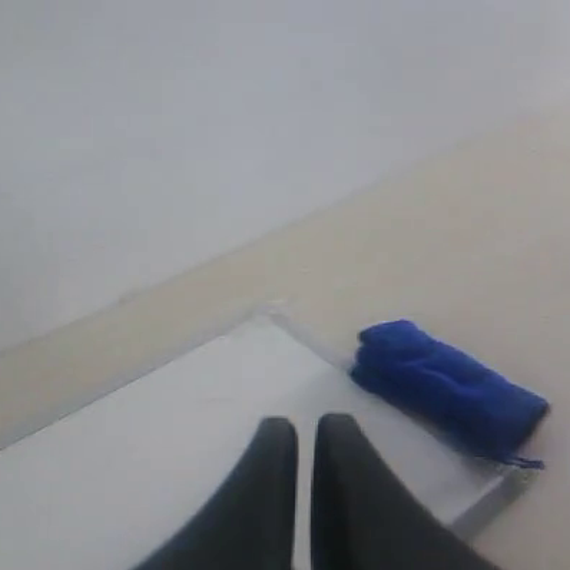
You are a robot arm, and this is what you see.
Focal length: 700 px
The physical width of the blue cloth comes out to 6 cm.
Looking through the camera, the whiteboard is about 54 cm away.
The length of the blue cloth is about 16 cm.
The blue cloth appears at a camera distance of 56 cm.
